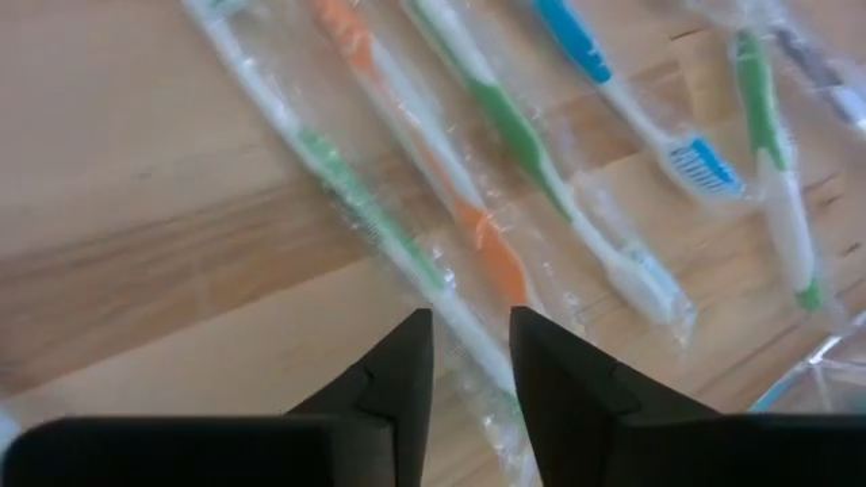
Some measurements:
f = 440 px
Which way, left or right, is the wrong direction to pan the camera to centre the white-and-blue toothbrush at column 693, row 164?
Answer: left
Suppose the white-and-blue toothbrush at column 693, row 164 stays put and the green-and-white toothbrush at column 322, row 161 gets nudged toward it. Seen from the camera, does the green-and-white toothbrush at column 322, row 161 slide right or left?
Answer: right
To close up the packing gap between the gripper and the green-and-white toothbrush at column 322, row 161, which direction should the green-and-white toothbrush at column 322, row 161 be pushed, as seen from the camera, left or right?
Answer: right
Swinging the camera right or left: which one points it more away from the green toothbrush at column 774, row 150?
Answer: left
